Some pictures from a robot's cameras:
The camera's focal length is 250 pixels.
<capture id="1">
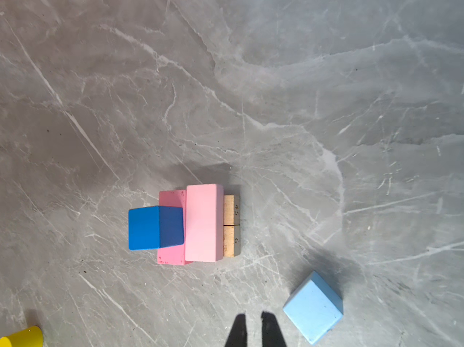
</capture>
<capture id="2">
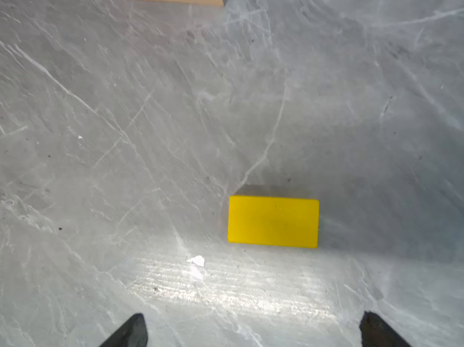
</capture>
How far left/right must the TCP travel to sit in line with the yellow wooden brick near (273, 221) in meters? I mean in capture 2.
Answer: 0.015 right
